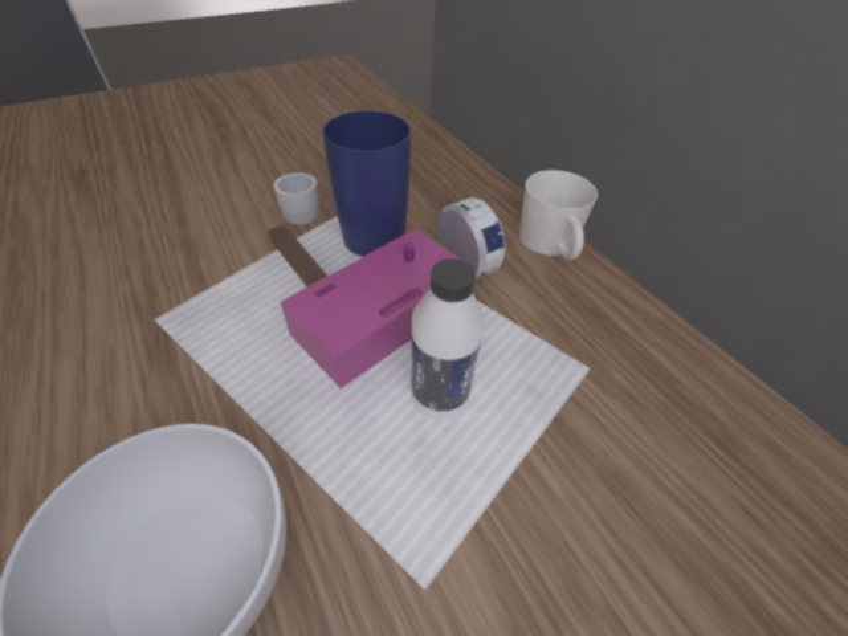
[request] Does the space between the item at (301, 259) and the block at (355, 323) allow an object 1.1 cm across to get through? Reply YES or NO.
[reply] YES.
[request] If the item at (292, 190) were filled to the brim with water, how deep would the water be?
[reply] 4.1 cm.
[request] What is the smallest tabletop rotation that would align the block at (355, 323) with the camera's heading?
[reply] 45 deg.
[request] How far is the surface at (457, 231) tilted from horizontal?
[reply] 90 deg.
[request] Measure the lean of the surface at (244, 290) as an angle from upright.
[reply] 90 deg.
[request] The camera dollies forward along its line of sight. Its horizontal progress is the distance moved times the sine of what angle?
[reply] 42 deg.
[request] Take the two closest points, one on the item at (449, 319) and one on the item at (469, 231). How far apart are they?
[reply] 11.1 cm.
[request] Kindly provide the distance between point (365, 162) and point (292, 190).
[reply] 18.6 cm.
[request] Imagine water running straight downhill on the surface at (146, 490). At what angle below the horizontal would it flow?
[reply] 58 deg.
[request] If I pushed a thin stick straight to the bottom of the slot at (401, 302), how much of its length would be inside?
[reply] 0.8 cm.
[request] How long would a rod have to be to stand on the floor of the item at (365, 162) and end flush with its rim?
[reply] 13.3 cm.
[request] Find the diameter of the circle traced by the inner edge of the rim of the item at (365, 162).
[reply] 8.6 cm.
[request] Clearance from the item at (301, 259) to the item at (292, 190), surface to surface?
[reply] 2.1 cm.
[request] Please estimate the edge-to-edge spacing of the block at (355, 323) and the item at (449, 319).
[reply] 3.8 cm.
